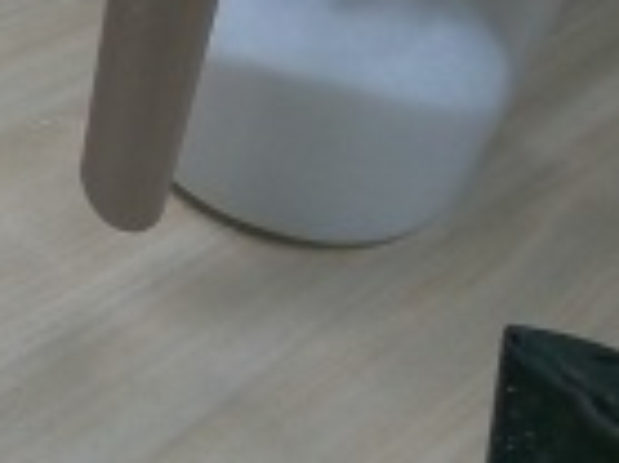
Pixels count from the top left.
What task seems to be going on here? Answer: It isn't clear from this photo what task is being done.
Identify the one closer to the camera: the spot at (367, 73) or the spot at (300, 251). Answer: the spot at (367, 73)
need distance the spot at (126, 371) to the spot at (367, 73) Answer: That's roughly 2.7 inches.
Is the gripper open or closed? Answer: It can't be told for sure, because the gripper isn't clearly shown in full.
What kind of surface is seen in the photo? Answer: A light wood-grain surface
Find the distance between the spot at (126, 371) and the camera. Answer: 6.8 inches from the camera.
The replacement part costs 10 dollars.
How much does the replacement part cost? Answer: The replacement part costs 10 dollars.
